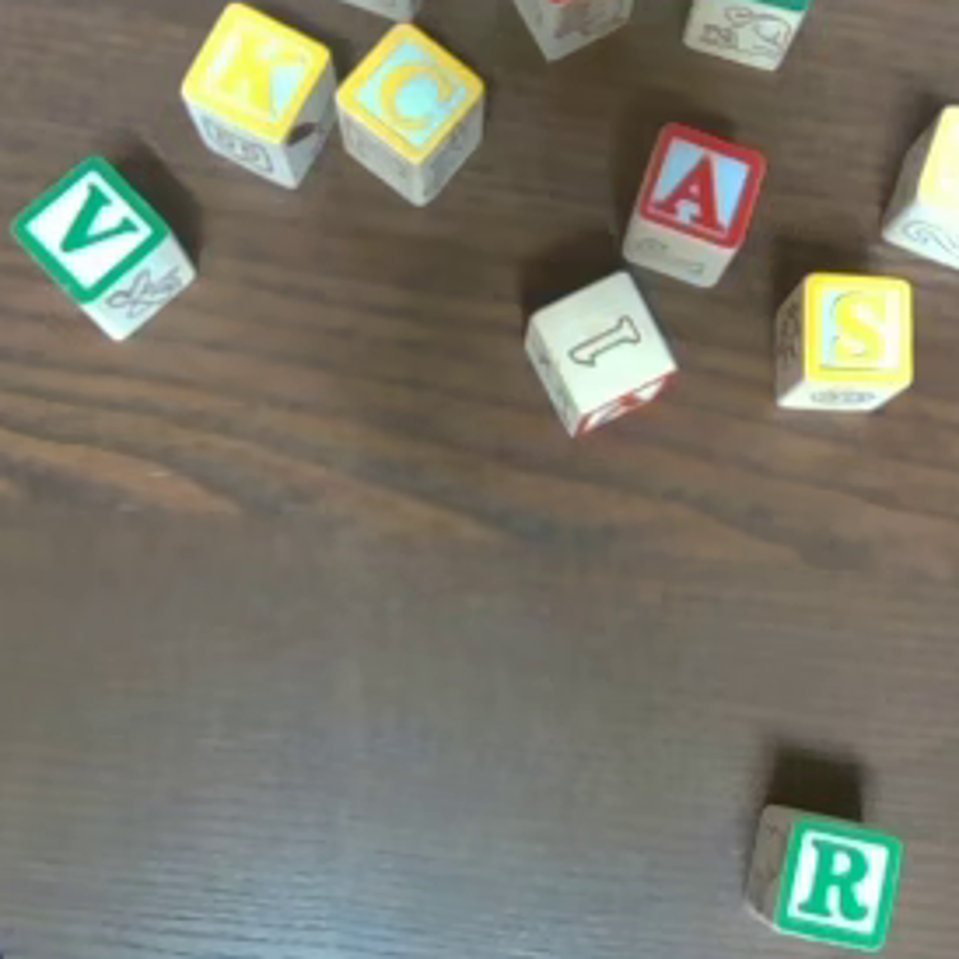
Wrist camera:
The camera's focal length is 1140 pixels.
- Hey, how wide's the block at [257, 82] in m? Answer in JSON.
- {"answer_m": 0.037}
